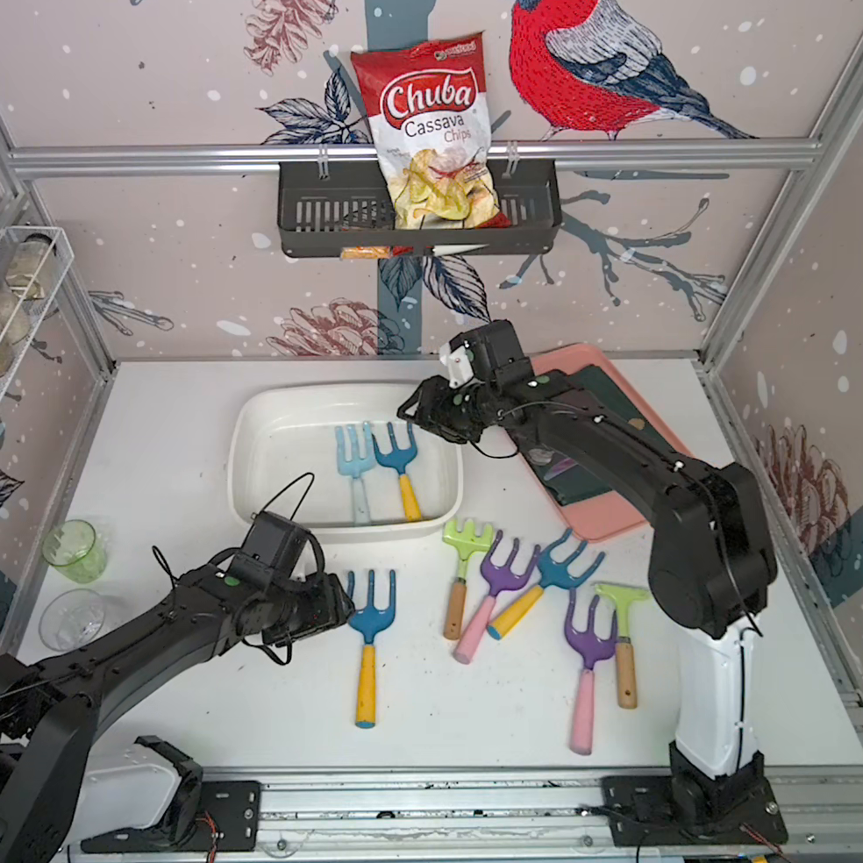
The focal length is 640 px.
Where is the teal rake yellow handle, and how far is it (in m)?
(552, 574), 0.942 m
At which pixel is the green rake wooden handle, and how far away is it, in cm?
(466, 541), 97.7 cm
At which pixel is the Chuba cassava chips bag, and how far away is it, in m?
(429, 108), 0.827 m
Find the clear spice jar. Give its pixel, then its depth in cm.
(29, 266), 86.6 cm
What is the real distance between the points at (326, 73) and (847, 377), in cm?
86.2
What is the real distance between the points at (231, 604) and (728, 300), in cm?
105.0
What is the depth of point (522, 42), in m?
0.867
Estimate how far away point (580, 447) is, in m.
0.655
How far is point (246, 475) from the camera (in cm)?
105.3
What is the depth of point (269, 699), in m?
0.842
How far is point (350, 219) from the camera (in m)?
1.077
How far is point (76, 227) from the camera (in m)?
1.072
